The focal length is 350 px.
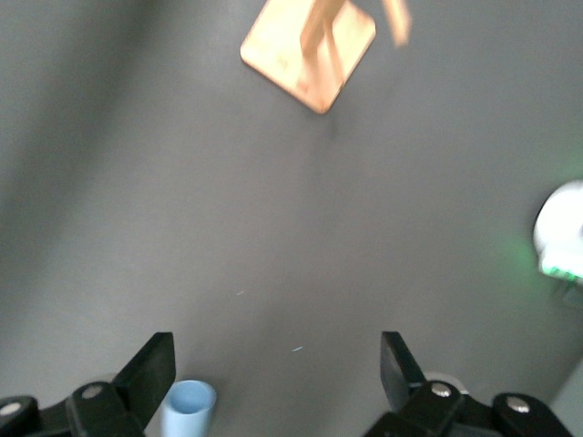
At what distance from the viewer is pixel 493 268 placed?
2.182 feet

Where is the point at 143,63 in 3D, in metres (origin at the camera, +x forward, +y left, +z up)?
(0.538, 0.232, 0.241)

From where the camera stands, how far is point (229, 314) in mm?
625

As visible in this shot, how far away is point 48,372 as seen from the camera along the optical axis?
60.6 cm

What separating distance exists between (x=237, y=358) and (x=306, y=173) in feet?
1.170

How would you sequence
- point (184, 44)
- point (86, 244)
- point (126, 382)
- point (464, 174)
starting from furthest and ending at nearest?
point (464, 174)
point (86, 244)
point (184, 44)
point (126, 382)

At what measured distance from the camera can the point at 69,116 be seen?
1.772ft

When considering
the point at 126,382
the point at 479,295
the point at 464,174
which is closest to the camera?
the point at 126,382

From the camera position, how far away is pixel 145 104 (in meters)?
0.549

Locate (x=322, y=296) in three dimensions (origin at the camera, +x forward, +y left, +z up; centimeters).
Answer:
(63.8, -5.0, -13.8)

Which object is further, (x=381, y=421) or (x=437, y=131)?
(x=437, y=131)

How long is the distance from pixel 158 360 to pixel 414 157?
56.8cm

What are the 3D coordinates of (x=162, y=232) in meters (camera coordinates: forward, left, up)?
(0.587, 0.219, -0.021)

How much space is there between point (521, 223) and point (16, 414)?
753mm

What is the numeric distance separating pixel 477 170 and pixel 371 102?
232 mm

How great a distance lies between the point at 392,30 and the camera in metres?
0.570

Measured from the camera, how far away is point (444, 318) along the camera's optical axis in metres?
0.673

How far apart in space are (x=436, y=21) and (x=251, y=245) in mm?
483

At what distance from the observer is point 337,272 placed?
0.633m

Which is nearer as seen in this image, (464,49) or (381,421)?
(381,421)

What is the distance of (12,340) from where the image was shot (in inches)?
23.19

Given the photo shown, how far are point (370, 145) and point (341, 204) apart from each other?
0.112 meters

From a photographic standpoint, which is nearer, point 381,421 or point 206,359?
point 381,421
